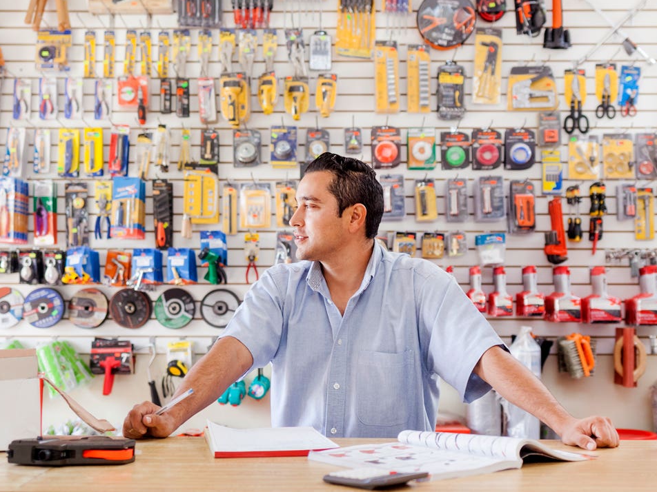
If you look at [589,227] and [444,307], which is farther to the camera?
[589,227]

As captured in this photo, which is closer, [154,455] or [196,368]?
[154,455]

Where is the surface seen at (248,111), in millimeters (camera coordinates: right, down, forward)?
(-477, -797, 3945)

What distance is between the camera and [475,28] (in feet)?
13.4

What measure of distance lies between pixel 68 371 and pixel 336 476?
2984 millimetres

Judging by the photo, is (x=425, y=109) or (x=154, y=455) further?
(x=425, y=109)

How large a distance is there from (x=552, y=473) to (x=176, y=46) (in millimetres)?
3519

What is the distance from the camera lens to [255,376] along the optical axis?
3.79m

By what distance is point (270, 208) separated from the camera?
395 cm

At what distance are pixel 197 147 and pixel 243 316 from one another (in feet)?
6.81

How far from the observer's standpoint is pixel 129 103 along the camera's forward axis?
396cm

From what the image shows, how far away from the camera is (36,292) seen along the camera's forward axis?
391 cm

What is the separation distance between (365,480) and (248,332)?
1134 millimetres

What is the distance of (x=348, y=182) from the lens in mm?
2434

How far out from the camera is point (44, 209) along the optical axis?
3954 millimetres

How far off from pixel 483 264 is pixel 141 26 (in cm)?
255

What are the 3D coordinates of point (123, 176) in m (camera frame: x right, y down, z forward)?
(-1.22, -0.41, 3.95)

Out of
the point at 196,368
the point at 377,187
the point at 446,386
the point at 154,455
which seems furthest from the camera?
the point at 446,386

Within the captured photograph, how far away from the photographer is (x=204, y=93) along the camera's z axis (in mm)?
3945

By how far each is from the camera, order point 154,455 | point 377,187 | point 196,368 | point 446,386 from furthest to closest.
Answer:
point 446,386 > point 377,187 > point 196,368 > point 154,455

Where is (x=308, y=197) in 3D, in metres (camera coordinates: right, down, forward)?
(-0.07, -0.18, 2.40)

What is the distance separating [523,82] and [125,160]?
2.43 m

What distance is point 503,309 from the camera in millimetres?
3747
